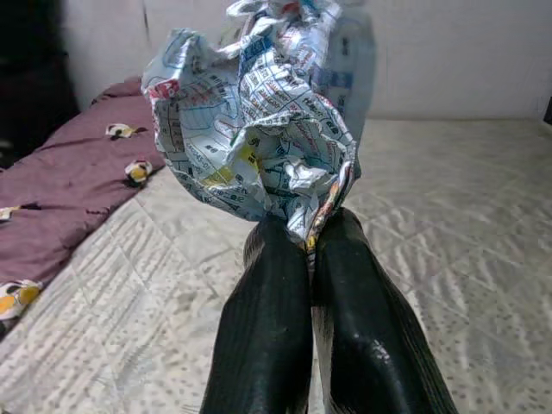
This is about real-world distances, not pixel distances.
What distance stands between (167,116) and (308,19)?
50mm

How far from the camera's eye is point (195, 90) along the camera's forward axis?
0.104 metres

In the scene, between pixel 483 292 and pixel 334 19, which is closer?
pixel 334 19

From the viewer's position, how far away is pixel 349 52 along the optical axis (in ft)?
0.323

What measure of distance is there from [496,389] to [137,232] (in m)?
0.694

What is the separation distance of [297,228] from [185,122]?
50mm

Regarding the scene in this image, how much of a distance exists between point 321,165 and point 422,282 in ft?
1.951

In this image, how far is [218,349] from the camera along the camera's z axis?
6.1 cm

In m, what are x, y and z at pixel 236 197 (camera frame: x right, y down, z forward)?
(-0.011, -0.002, 0.100)

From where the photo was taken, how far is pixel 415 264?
2.128 ft

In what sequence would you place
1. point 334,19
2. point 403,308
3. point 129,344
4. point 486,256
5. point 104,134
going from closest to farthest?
1. point 403,308
2. point 334,19
3. point 129,344
4. point 486,256
5. point 104,134

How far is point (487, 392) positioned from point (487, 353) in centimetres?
6.2

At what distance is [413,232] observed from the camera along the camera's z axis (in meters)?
0.727

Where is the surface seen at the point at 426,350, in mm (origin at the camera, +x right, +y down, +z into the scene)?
(26, 25, 60)

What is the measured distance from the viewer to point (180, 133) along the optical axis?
10.6 cm

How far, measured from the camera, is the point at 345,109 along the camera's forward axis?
0.323 feet

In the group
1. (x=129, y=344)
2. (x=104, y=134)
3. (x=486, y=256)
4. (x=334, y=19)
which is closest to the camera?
(x=334, y=19)

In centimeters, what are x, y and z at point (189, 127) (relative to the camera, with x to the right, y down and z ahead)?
(-2.6, -2.3, 10.6)

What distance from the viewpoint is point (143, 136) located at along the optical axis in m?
1.150

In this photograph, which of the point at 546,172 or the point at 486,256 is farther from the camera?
the point at 546,172

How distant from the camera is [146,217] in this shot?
824mm

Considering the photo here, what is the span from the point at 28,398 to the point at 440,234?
743 millimetres
